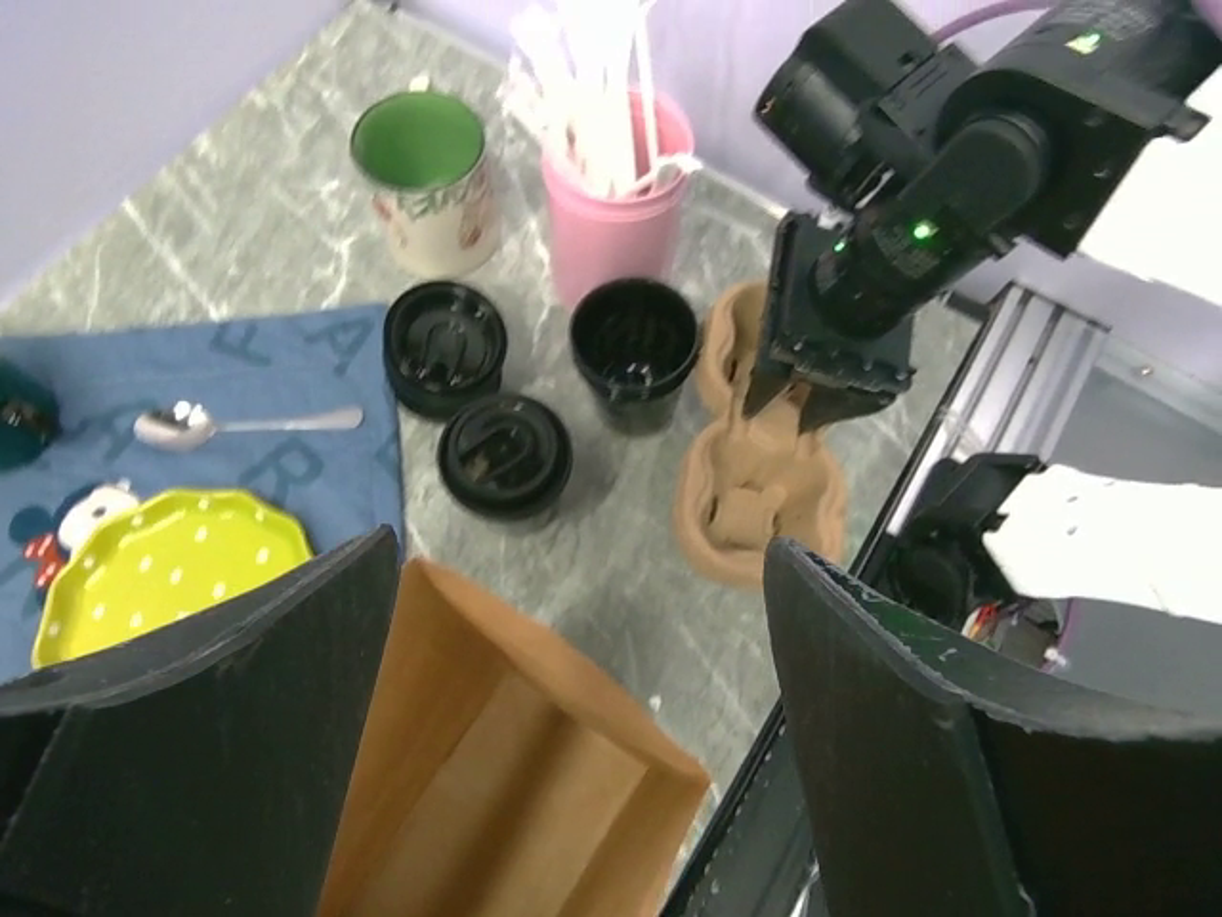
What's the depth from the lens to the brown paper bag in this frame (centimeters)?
50.2
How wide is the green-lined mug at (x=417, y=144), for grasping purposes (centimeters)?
9.6
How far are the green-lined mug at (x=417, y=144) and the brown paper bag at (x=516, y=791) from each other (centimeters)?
50.1
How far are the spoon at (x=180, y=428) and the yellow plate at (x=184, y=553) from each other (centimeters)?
10.0
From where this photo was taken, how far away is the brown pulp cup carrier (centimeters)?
50.8
